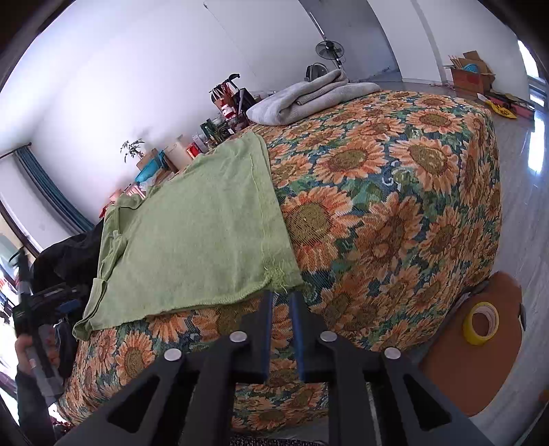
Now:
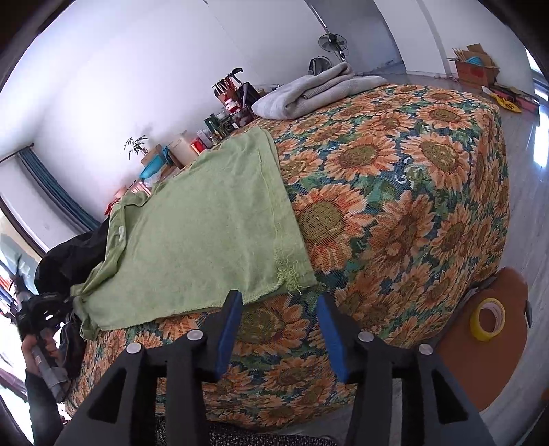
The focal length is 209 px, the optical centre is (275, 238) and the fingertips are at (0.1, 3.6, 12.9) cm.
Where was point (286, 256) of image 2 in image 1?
[273, 255]
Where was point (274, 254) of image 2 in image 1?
[261, 254]
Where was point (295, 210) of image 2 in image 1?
[284, 212]
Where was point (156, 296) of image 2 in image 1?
[147, 295]
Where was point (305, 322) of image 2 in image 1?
[291, 322]
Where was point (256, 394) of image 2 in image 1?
[244, 395]
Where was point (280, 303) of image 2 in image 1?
[266, 302]
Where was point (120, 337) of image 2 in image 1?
[111, 336]
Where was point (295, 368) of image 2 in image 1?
[284, 370]
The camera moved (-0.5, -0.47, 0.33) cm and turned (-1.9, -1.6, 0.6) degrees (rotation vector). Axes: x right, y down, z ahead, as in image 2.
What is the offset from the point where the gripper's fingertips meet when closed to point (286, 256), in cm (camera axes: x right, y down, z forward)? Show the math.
In image 1: (273, 255)
Lens distortion: small
With the camera's turn undone = (273, 255) rotated by (1.9, 1.6, -0.6) degrees = (279, 248)
Parallax in y = 248 - 256 = -8 px, too small to triangulate
Depth: about 14.5 cm
Right of the camera = (x - centre x) * depth / focal length = (286 - 275) * 14.5 / 209 = 0.8 cm
Down from the camera = (y - centre y) * depth / focal length = (256 - 238) * 14.5 / 209 = 1.2 cm
From the fingertips = (right, down, depth) - fingertips = (0.8, 1.2, 14.5) - (0.1, 3.6, 12.9) = (0.7, -2.4, 1.6) cm
Would the fingertips close on that exact spot? no
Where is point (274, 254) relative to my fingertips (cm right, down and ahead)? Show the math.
In image 1: (261, 254)
Lens distortion: small
With the camera's turn undone = (261, 254) rotated by (1.9, 1.6, -0.6) degrees = (267, 247)
Parallax in x = 267 - 274 = -7 px, too small to triangulate
Depth: about 15.3 cm
Right of the camera = (x - centre x) * depth / focal length = (274 - 275) * 15.3 / 209 = -0.1 cm
Down from the camera = (y - centre y) * depth / focal length = (254 - 238) * 15.3 / 209 = 1.2 cm
From the fingertips = (right, down, depth) - fingertips = (-0.1, 1.2, 15.3) - (0.1, 3.6, 12.9) = (-0.2, -2.4, 2.4) cm
Would the fingertips close on that exact spot? no
